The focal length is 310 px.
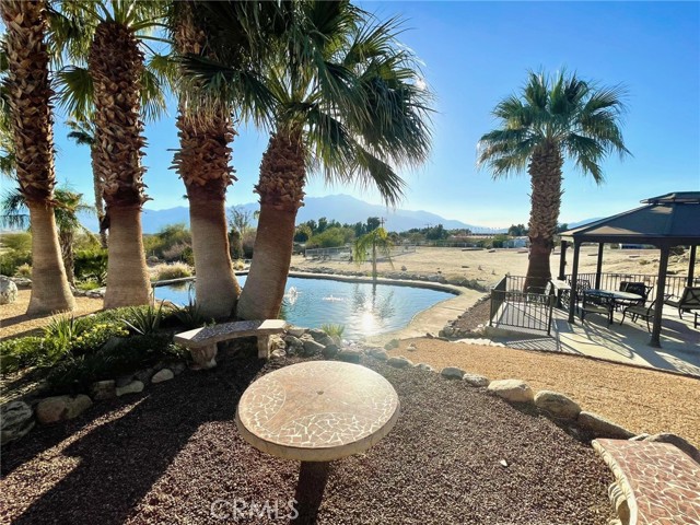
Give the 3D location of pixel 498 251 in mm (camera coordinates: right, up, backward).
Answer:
(18367, 1423, -38156)

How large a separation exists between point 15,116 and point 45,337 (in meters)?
4.78

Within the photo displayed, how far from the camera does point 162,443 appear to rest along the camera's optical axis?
267 centimetres

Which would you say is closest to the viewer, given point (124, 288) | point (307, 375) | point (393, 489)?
point (393, 489)

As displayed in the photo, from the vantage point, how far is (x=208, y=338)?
12.4ft

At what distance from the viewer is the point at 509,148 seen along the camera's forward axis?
11.1 m

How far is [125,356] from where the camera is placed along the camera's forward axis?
3621 millimetres

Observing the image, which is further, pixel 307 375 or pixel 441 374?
pixel 441 374

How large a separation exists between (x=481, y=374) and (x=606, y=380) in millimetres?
1886

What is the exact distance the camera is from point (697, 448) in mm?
2672

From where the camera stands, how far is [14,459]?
2426 millimetres

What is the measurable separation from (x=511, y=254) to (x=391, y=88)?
33159 mm

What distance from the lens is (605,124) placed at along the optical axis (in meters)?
9.44

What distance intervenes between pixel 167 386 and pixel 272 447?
2.32 meters

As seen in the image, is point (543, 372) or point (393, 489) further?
point (543, 372)

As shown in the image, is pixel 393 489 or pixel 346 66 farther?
pixel 346 66

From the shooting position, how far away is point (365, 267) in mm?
21828

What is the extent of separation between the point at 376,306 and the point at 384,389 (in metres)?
9.54

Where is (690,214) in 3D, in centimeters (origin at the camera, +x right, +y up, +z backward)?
(785, 110, -710)

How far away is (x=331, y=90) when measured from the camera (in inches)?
139

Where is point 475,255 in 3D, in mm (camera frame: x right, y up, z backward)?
(12870, 731, -31641)

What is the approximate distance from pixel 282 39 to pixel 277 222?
2.47 m

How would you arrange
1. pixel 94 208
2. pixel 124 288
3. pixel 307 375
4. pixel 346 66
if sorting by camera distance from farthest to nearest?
pixel 94 208
pixel 124 288
pixel 346 66
pixel 307 375
